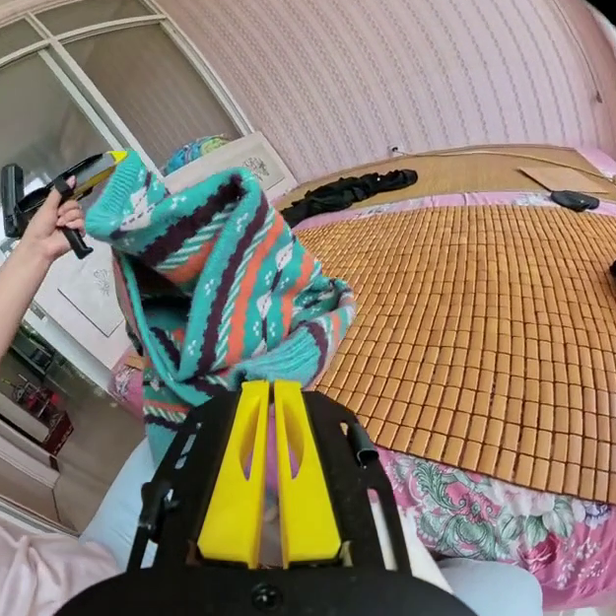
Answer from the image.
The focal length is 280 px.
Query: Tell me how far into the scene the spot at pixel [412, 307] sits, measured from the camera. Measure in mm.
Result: ~627 mm
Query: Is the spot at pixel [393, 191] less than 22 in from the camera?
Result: no
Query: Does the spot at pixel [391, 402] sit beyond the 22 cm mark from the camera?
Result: yes
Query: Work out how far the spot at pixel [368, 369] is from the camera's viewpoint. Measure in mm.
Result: ~536 mm
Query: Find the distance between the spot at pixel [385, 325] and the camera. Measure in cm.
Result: ~61.4 cm
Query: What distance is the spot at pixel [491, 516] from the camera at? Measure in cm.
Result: ~26.0 cm
